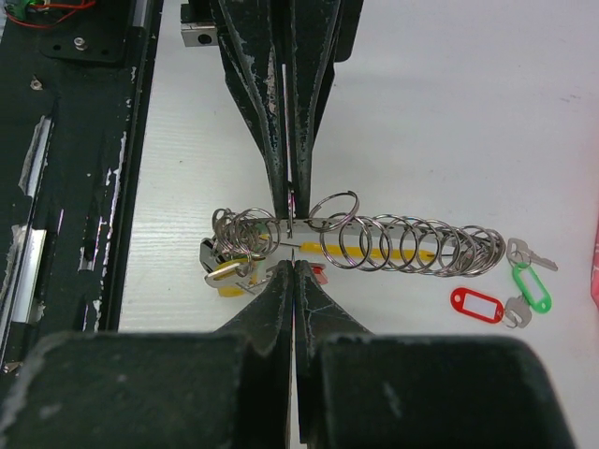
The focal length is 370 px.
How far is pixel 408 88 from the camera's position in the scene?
376mm

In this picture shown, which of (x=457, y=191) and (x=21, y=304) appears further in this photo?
(x=457, y=191)

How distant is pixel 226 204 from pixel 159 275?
7.8 centimetres

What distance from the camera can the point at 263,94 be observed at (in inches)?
4.80

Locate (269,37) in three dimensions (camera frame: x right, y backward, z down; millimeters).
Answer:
(-10, -116, -60)

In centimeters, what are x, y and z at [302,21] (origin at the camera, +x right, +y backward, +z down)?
(0.1, -11.4, -6.4)

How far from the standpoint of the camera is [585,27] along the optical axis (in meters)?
0.447

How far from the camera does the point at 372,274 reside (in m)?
0.310

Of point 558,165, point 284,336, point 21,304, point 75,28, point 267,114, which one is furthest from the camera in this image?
point 558,165

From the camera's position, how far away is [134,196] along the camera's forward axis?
29.9cm

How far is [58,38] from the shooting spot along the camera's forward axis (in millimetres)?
319

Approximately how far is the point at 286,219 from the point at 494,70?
0.381 meters

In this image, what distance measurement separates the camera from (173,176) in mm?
309

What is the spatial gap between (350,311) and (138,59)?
0.978 feet

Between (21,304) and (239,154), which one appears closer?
(21,304)

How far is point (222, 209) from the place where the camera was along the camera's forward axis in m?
0.292

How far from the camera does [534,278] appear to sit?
0.330 metres

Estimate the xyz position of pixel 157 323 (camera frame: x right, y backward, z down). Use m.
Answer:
(-0.106, -0.273, 0.073)

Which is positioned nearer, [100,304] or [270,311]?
[270,311]

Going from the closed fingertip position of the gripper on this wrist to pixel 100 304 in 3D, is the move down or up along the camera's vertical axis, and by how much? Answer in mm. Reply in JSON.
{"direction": "down", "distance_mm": 42}

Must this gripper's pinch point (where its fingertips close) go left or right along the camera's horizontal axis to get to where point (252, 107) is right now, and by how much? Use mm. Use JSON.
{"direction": "left", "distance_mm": 19}

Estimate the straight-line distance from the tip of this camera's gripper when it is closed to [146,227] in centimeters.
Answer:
18.9

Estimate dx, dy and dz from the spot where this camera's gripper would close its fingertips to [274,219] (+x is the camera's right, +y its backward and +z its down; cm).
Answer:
(-0.8, -0.2, -1.9)

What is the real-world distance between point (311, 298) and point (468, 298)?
0.857ft

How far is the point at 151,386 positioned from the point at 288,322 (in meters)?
0.056

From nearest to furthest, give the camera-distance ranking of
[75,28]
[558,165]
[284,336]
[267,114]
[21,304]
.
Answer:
1. [284,336]
2. [267,114]
3. [21,304]
4. [75,28]
5. [558,165]

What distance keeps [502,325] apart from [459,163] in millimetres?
156
